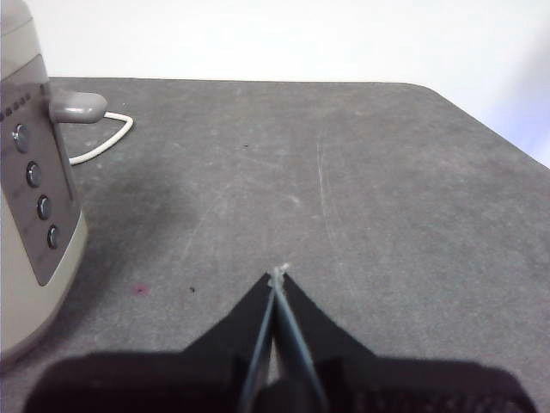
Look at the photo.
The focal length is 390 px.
Straight-line distance, gripper fingertips to the lever located at [78, 107]?

around 168 mm

